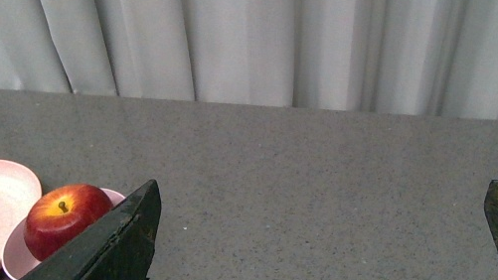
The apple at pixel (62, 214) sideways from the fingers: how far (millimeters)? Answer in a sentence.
Taken left-right from the claw, the apple at pixel (62, 214) is located 207 mm to the left.
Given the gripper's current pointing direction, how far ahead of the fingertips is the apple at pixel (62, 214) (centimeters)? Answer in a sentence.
The approach-axis offset between the TCP and the apple at pixel (62, 214) is 17.7 cm.
